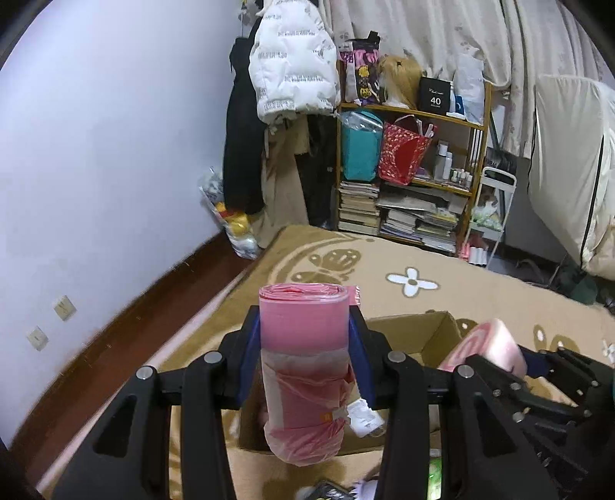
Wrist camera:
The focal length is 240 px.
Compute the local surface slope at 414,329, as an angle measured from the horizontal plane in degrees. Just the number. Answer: 86
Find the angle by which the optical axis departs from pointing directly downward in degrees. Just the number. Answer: 57
